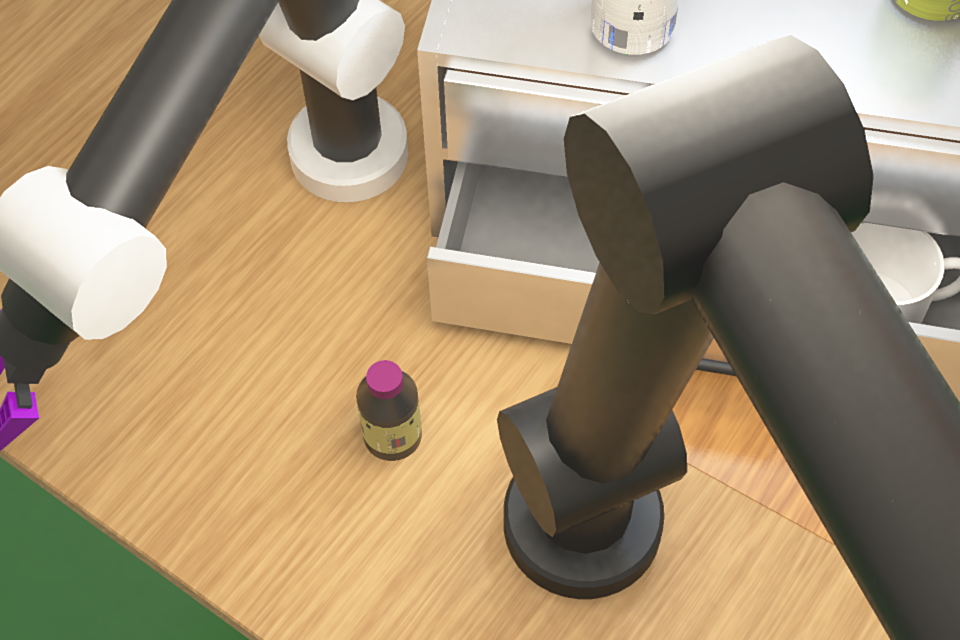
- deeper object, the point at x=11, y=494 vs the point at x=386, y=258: the point at x=11, y=494
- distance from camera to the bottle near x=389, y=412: 124 cm
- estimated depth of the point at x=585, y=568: 122 cm
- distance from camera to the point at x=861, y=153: 69 cm
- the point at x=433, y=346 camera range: 137 cm
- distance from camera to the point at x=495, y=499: 129 cm
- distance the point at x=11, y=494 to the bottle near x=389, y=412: 127 cm
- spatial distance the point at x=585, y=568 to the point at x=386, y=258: 38 cm
